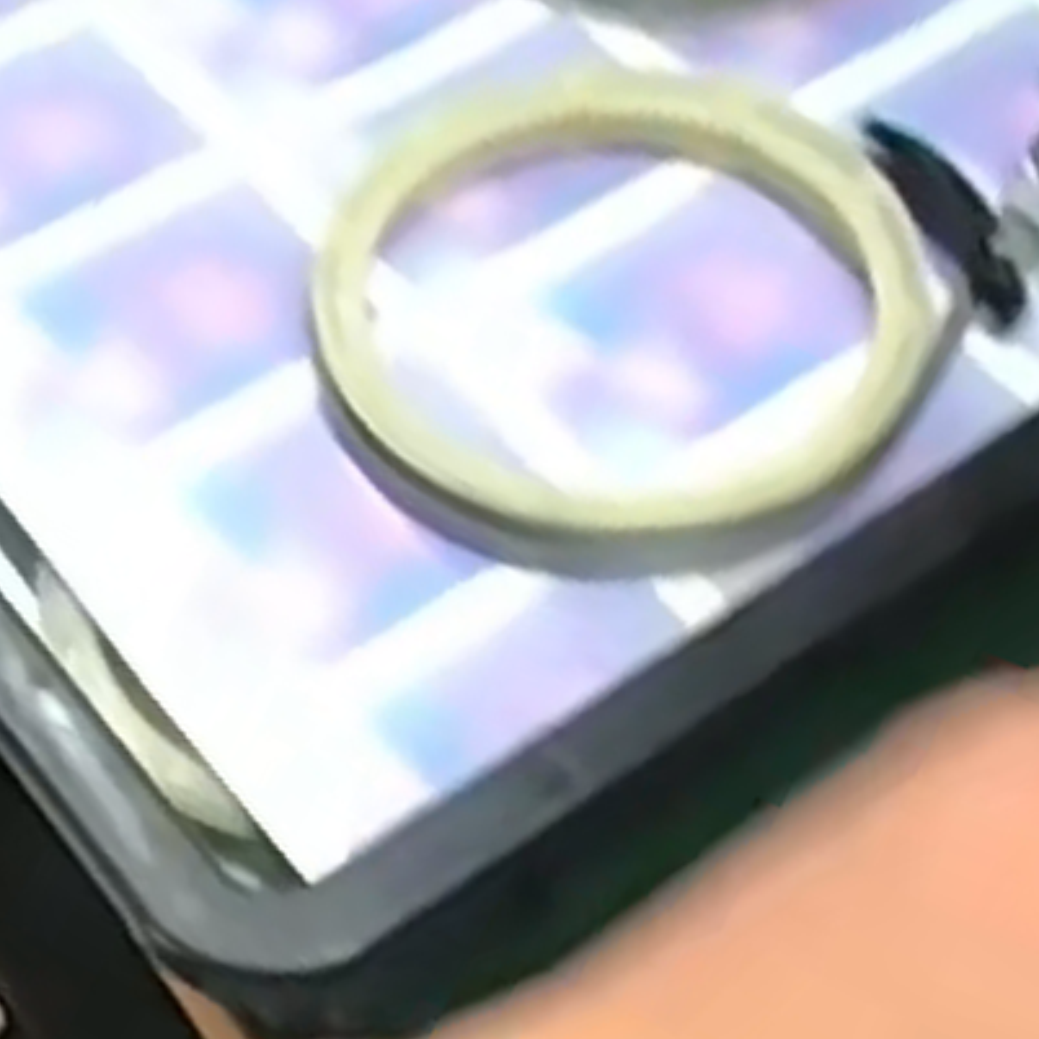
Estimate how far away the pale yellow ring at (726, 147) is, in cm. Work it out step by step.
Opposite edges: (309, 309), (953, 309)
True span ≈ 13.3 cm
Apparent span = 953 - 309 = 644 px
Focal length ≈ 2060 px
Distance = focal length × true span / apparent span = 2060 × 13.3 / 644 = 42.5 cm
